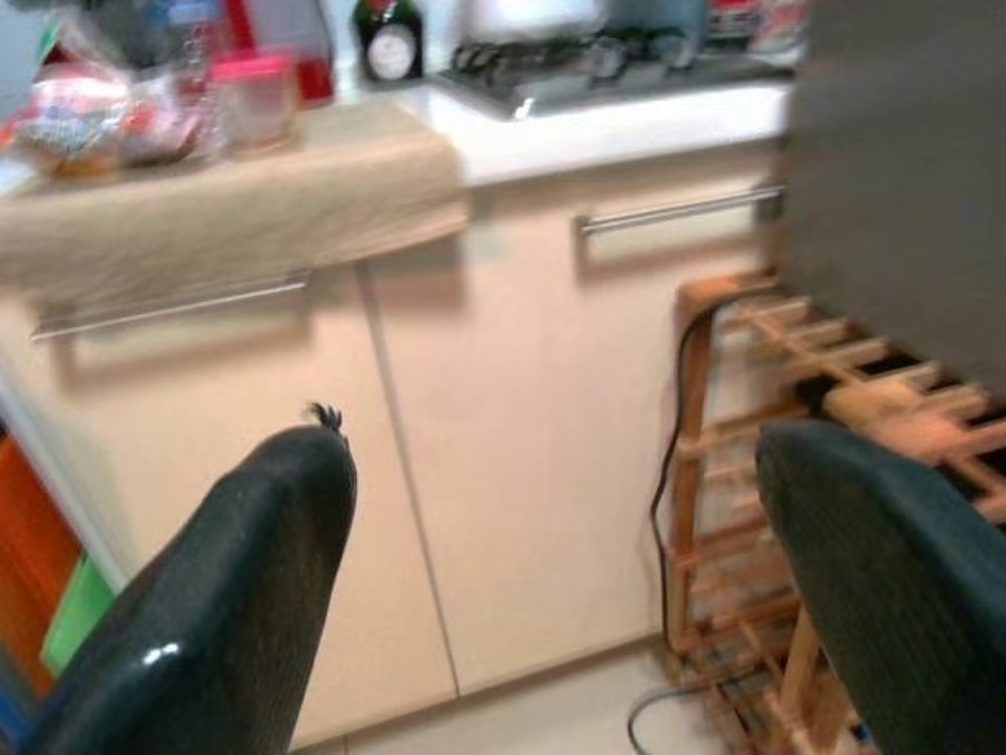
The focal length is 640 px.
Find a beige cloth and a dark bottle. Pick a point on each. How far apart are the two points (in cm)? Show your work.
Beige cloth: pixel (368, 184), depth ≈ 48.9 cm
Dark bottle: pixel (389, 24), depth ≈ 86.1 cm
Offset across the image ≈ 33.7 cm
Depth offset = 86.1 − 48.9 = 37.2 cm
Total distance = √(offset across the image² + depth offset²) = √(33.7² + 37.2²) = 50.2 cm
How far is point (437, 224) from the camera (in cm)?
50.9
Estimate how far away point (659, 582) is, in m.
0.845
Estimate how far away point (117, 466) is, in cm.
55.6
